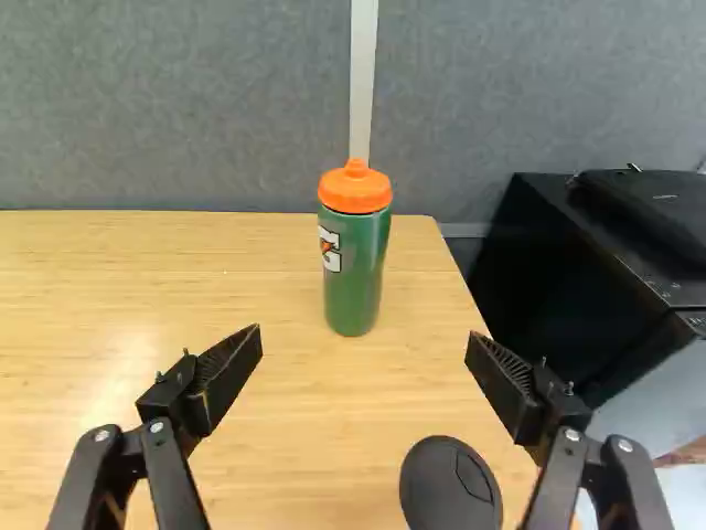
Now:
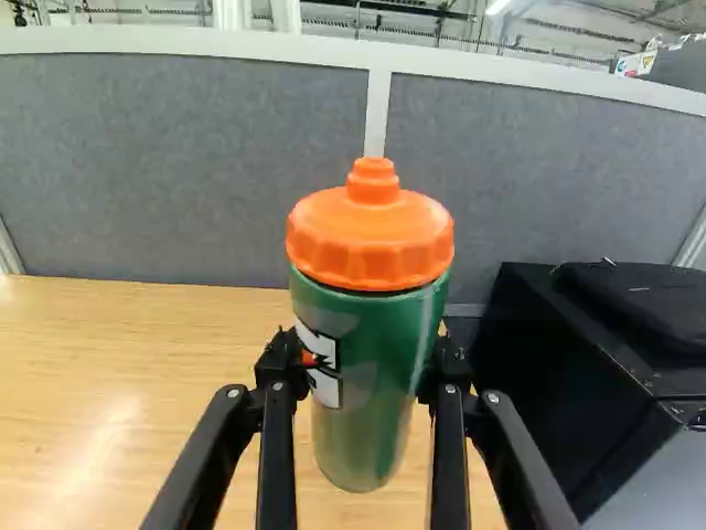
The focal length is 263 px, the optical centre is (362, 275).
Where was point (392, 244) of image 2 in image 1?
moved
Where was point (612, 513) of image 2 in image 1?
[604, 416]
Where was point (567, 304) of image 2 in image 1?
[584, 215]
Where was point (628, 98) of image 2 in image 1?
out of view
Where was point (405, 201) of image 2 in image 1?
moved
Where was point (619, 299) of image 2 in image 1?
[643, 207]
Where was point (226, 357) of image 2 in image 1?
[215, 286]
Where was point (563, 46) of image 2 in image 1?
out of view
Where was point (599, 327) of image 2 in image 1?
[617, 238]
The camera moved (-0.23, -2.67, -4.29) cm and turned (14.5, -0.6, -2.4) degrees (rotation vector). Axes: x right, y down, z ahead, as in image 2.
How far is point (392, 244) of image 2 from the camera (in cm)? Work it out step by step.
In image 1: it moved, so can't triangulate
Estimated depth ≈ 8.4 cm
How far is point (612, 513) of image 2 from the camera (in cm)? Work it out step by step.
In image 1: (604, 416)
Lens distortion: too large to triangulate
Estimated depth ≈ 37.5 cm
